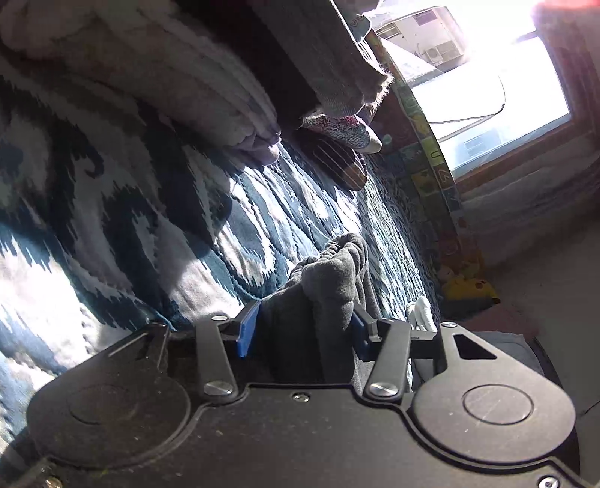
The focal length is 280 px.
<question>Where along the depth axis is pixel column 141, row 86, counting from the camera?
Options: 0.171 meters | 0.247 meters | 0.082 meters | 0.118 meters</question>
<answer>0.118 meters</answer>
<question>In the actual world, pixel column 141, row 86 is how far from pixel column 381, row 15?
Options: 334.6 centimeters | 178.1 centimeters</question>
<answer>178.1 centimeters</answer>
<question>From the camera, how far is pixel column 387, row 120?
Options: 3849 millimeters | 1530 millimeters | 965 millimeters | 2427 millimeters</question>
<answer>1530 millimeters</answer>
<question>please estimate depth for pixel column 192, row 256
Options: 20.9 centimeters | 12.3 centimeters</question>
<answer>12.3 centimeters</answer>
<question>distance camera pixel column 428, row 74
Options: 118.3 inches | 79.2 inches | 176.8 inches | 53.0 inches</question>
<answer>53.0 inches</answer>
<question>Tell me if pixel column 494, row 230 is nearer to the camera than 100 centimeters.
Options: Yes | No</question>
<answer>No</answer>
